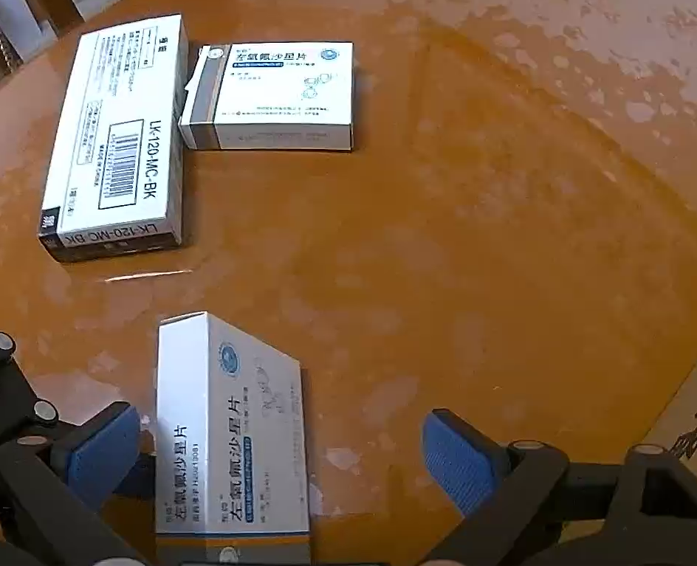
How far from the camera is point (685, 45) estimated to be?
33.3 centimetres

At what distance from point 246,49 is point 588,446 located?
265 mm

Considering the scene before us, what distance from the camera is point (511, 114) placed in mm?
292

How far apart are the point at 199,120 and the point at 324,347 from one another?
0.425 ft

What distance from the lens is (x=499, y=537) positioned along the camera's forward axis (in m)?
0.067

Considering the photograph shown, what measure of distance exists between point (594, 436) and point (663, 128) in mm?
201

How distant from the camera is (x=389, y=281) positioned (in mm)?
248

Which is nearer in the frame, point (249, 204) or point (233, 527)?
point (233, 527)

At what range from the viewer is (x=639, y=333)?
0.237 metres

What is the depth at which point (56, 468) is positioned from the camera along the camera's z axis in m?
0.088

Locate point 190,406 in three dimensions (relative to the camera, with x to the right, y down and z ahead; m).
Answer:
(-0.043, 0.034, 0.143)

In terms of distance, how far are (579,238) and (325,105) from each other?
14.3cm

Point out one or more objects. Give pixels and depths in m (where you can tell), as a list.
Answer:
- orange table (450,238): 0.257 m
- white medicine box (232,437)

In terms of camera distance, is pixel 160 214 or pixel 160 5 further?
pixel 160 5

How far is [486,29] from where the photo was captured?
325 mm

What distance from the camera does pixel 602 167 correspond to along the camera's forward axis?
0.278m

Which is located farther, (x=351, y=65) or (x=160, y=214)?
(x=351, y=65)

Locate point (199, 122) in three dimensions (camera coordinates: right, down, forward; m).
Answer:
(-0.073, -0.081, 0.261)
